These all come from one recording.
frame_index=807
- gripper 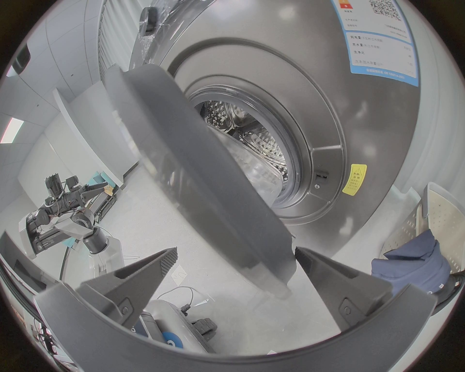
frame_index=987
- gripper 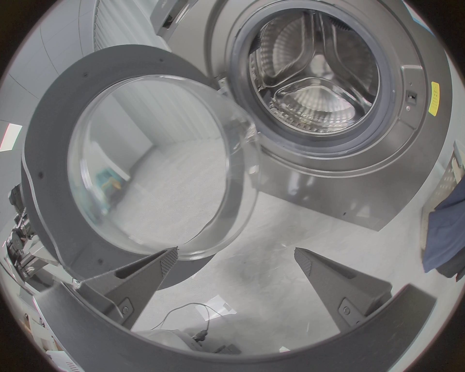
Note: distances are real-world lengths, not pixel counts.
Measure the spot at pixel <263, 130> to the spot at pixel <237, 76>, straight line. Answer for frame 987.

~148 mm

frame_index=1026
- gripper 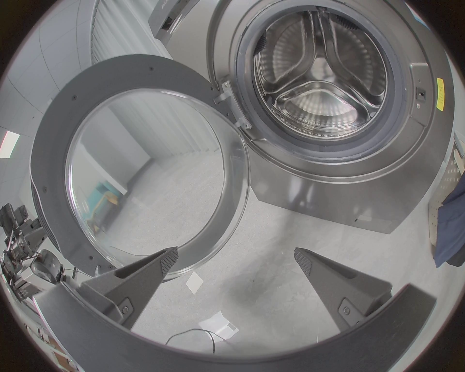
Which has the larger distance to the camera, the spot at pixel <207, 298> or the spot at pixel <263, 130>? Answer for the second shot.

the spot at pixel <207, 298>

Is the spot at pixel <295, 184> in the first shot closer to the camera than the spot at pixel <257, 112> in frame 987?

yes

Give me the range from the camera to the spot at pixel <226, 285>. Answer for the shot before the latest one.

~440 mm

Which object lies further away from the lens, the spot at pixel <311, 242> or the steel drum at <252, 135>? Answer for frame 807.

the steel drum at <252, 135>

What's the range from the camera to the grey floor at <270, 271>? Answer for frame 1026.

~408 mm

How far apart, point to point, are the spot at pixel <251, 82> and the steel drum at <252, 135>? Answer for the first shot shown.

~457 mm

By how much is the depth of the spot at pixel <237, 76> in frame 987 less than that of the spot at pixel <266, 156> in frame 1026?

131 mm

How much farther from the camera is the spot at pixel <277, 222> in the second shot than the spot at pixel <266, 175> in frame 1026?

101 mm

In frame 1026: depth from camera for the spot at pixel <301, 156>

~278 mm

